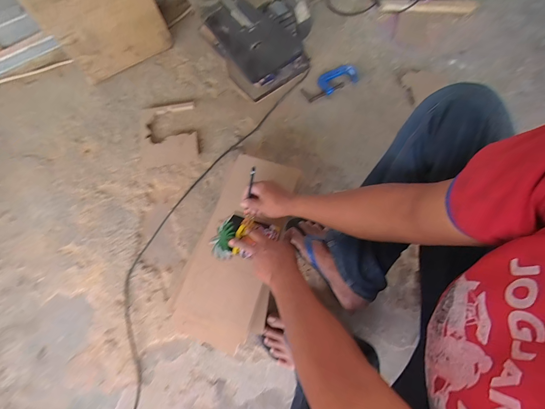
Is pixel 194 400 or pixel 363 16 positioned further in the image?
pixel 363 16

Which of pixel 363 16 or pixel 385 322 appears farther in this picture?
pixel 363 16

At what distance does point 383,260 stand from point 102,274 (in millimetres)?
704

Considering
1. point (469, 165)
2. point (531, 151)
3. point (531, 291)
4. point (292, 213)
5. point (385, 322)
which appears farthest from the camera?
point (385, 322)

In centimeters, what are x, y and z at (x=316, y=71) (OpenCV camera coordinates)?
(17.4, -52.1, 104.3)

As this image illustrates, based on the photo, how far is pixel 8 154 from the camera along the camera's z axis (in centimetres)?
86.6

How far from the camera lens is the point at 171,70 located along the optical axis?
0.939 metres

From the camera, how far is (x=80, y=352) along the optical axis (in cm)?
65.3

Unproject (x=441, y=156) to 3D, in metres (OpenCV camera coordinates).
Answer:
(0.269, -0.077, 0.423)

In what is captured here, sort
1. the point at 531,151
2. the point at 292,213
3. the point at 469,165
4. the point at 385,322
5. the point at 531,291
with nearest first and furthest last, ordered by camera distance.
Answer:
the point at 531,291 < the point at 531,151 < the point at 469,165 < the point at 292,213 < the point at 385,322

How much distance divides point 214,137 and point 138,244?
15.46 inches

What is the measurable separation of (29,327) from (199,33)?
3.493 ft

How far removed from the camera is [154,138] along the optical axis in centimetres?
81.9

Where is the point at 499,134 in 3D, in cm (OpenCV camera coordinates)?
(33.6, -10.3, 39.4)

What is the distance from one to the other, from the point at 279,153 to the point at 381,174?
1.334 ft

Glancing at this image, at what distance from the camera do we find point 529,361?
194 mm

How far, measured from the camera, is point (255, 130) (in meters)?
0.872

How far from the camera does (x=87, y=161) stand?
835 millimetres

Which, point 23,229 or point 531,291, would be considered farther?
point 23,229

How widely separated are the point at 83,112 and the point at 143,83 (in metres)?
0.223

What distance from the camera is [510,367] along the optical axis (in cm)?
20.0

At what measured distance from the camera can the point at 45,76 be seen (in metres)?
0.959

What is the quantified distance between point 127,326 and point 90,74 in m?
0.819
